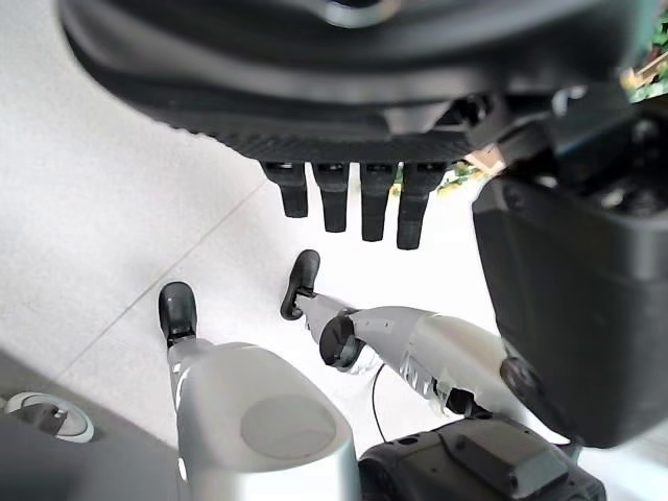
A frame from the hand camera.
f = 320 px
(1) Range to pixel 227,199?
Solution: About 66.5 cm
(2) Guess how far pixel 251,174 is from the lens.
Solution: About 68.7 cm
(3) Distance of pixel 64,266 relative to pixel 104,118?
Solution: About 26.8 cm
(4) Estimate, in the real 3D scene, the distance from pixel 498,443 to pixel 452,125.
Solution: About 24.2 cm
